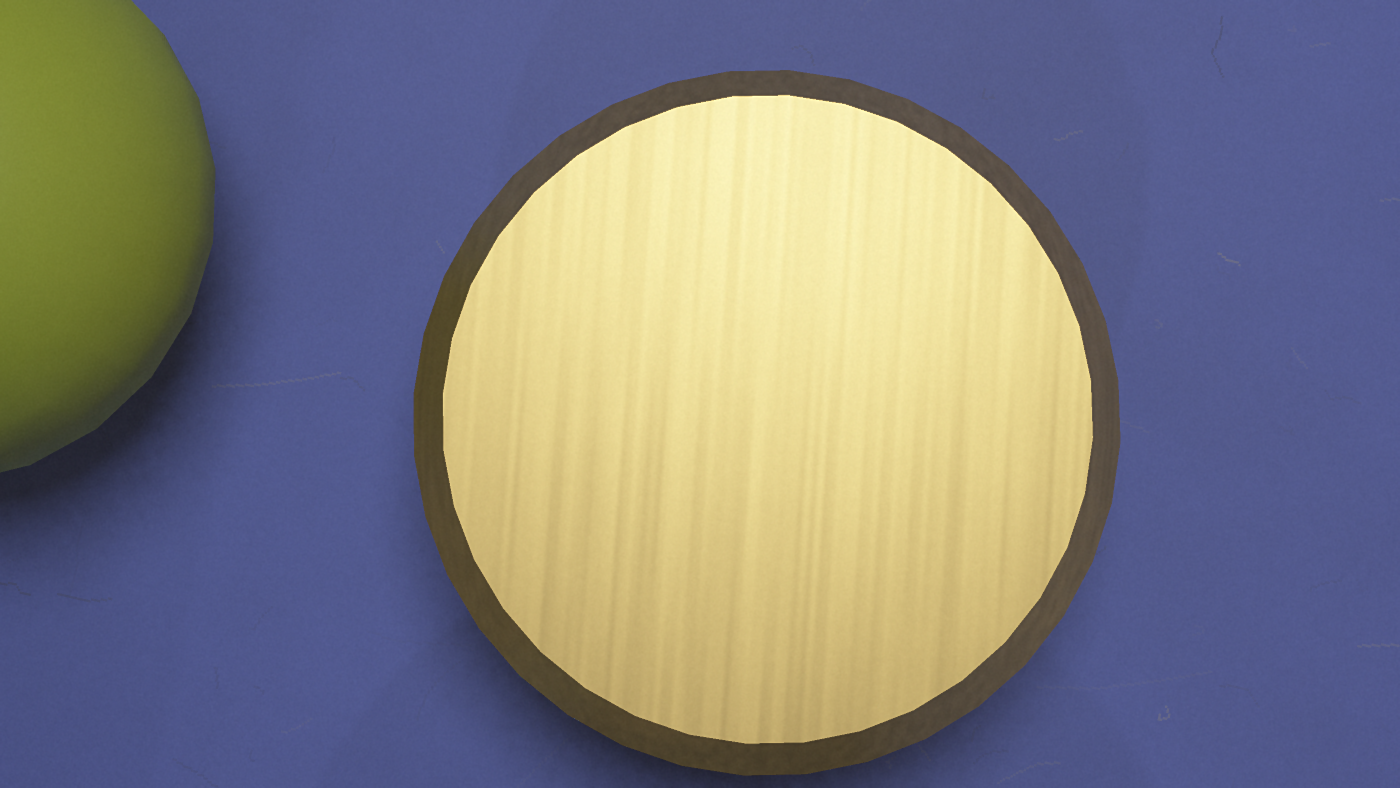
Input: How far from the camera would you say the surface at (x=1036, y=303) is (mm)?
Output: 274
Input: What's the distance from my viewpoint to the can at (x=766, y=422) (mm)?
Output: 272
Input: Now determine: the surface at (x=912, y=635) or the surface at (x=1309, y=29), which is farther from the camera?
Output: surface at (x=1309, y=29)
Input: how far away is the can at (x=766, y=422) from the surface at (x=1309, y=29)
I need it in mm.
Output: 100
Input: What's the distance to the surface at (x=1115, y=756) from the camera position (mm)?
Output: 304
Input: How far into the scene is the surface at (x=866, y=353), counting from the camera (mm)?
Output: 273
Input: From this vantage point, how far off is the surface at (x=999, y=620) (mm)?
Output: 270
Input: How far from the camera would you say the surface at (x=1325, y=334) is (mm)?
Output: 308
